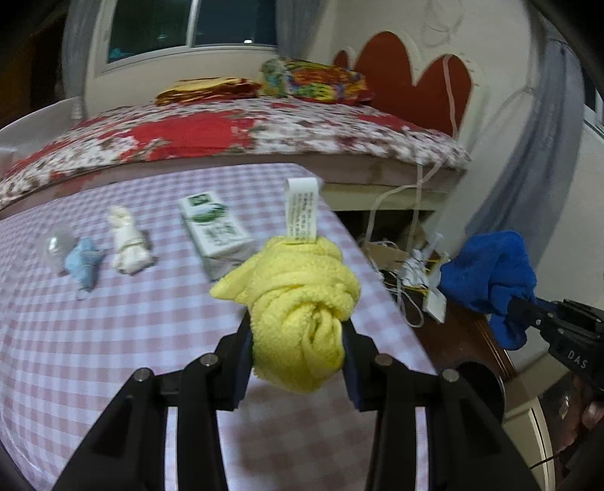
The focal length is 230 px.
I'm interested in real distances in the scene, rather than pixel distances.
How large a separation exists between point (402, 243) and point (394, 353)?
84.6cm

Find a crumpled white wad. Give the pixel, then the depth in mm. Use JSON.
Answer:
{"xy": [128, 242], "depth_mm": 221}

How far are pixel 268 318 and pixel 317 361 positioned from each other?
1.09 inches

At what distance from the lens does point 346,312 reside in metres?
0.100

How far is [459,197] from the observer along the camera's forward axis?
30.30 inches

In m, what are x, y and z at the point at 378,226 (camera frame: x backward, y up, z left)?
(-1.047, 0.150, -0.396)

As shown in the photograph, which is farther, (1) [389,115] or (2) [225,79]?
(1) [389,115]

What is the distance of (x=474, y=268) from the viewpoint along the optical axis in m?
0.172

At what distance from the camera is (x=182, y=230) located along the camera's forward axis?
287 millimetres

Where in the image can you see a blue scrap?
(83, 264)

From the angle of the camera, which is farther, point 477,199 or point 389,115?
point 389,115

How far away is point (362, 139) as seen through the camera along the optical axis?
0.531 meters

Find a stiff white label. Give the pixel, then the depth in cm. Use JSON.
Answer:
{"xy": [302, 207], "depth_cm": 10.4}

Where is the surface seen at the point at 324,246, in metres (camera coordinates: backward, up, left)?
(-0.117, 0.006, -0.015)

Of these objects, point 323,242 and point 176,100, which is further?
point 176,100

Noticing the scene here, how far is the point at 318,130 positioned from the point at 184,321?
49.9 cm

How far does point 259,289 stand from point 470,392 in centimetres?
9.2

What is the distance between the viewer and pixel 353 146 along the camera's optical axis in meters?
0.529

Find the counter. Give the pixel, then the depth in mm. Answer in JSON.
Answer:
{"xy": [113, 340], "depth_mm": 163}

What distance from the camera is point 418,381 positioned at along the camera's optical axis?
0.220ft

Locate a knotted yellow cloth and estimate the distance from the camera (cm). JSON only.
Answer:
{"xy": [299, 302], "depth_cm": 9.0}

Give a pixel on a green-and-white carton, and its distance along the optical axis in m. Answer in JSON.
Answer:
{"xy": [214, 233], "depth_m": 0.228}

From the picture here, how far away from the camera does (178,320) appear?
19.4 cm
